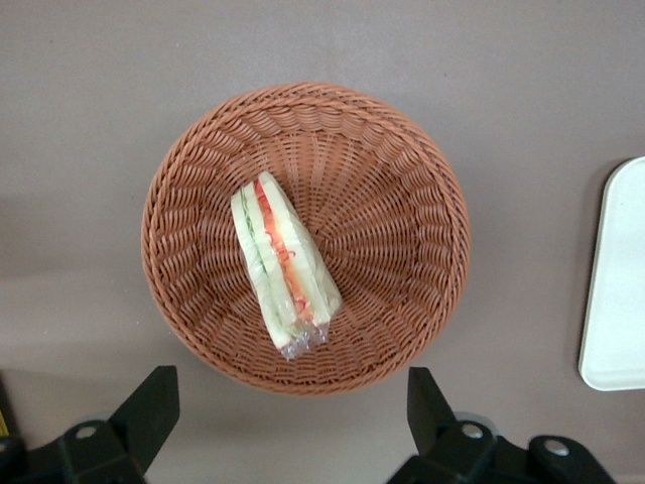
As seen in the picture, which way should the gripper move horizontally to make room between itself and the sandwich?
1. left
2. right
2
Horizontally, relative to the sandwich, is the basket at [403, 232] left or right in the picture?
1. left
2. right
2
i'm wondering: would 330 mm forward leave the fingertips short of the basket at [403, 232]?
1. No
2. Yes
1
